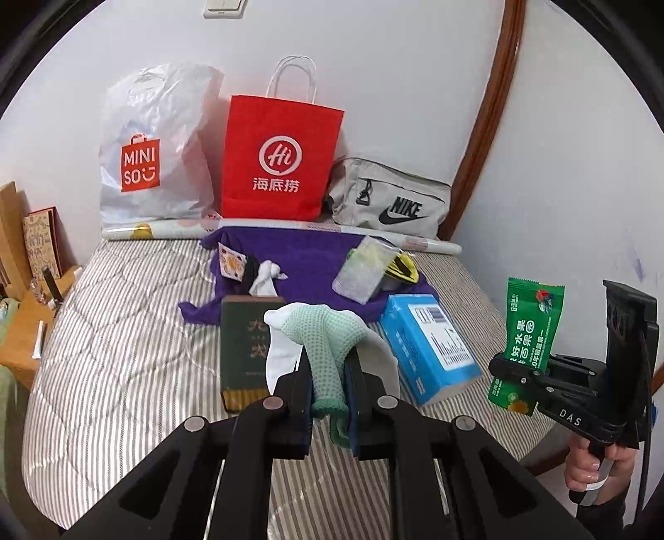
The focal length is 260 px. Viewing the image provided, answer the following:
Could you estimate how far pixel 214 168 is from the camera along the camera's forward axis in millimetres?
468

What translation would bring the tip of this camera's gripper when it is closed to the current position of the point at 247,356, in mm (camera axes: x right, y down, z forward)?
(-76, 30, 97)

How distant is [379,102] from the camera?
521mm

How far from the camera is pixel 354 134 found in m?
0.571

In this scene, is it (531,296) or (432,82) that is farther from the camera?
(432,82)

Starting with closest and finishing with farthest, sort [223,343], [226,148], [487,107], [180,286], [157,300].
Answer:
[223,343] → [157,300] → [180,286] → [226,148] → [487,107]

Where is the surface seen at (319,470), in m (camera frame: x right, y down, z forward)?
(-0.009, 0.186, 0.212)

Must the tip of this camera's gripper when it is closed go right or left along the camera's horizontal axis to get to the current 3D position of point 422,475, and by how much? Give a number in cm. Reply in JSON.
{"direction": "right", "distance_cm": 2.3}

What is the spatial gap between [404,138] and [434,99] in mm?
165

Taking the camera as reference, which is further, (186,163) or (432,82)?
(432,82)

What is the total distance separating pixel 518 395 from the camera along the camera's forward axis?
0.173m

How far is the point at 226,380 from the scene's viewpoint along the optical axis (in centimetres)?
20.5

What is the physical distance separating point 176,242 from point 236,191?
16.2 centimetres

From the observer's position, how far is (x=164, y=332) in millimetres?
285

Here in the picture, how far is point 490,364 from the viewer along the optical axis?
0.195m

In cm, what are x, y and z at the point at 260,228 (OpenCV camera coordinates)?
(-12.6, -11.2, 45.6)

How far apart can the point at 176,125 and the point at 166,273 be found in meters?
0.263

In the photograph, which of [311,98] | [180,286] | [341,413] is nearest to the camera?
[341,413]

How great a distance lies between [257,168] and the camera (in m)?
0.458

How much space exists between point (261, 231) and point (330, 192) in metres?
0.209

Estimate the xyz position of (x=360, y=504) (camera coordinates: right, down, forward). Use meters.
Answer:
(0.032, 0.220, 0.188)

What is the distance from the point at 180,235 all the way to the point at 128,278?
0.132 metres

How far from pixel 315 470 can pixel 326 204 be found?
59.3cm

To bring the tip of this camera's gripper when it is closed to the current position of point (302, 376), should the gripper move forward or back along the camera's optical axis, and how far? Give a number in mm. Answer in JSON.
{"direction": "back", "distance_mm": 39}

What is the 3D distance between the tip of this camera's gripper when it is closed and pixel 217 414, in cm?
18.4

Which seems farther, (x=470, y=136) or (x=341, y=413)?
(x=470, y=136)

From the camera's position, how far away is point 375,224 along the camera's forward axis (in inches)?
22.84
